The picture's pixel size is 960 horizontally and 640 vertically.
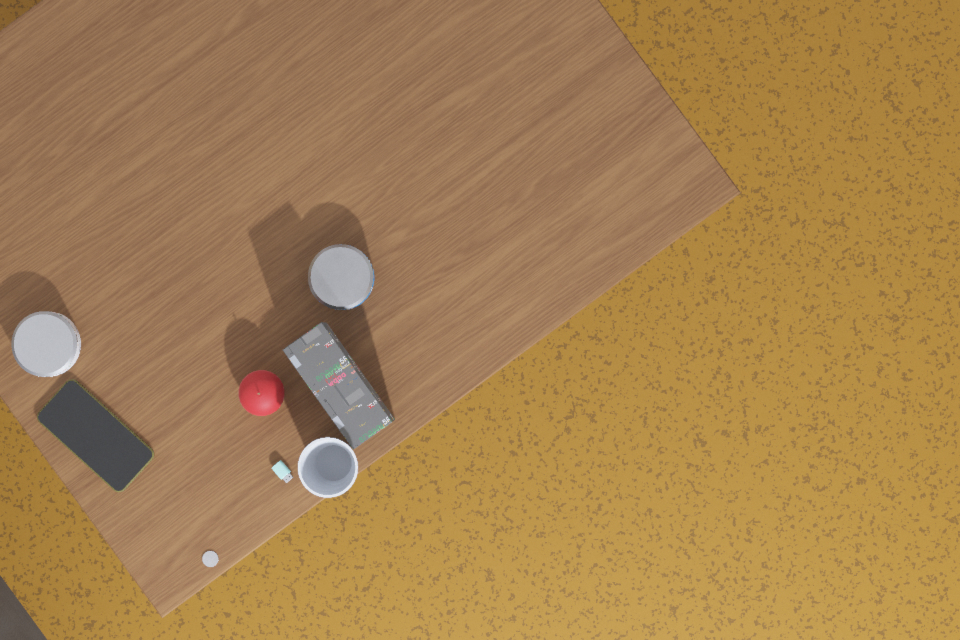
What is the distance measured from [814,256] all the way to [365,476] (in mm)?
800

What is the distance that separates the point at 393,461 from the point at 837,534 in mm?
719

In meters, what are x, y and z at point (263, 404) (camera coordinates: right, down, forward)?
(-0.278, 0.109, 2.727)

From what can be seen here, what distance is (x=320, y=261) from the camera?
2746 mm

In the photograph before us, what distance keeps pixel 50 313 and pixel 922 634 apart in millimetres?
1505

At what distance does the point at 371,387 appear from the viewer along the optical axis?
108.50 inches

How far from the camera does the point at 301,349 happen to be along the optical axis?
2.687 m

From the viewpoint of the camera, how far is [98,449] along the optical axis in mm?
2771

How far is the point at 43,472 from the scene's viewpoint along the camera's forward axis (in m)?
3.395

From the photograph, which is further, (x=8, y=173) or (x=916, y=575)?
(x=916, y=575)

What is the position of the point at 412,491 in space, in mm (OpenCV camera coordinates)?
(-108, 274, 3394)

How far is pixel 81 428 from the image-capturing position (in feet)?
9.091

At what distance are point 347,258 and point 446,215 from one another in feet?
0.473

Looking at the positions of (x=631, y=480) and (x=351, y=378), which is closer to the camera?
(x=351, y=378)

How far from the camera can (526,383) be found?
3396 mm

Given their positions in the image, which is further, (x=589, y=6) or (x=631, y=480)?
(x=631, y=480)

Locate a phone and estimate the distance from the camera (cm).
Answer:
(95, 435), 277.1 cm

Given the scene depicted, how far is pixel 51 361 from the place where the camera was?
9.007 feet
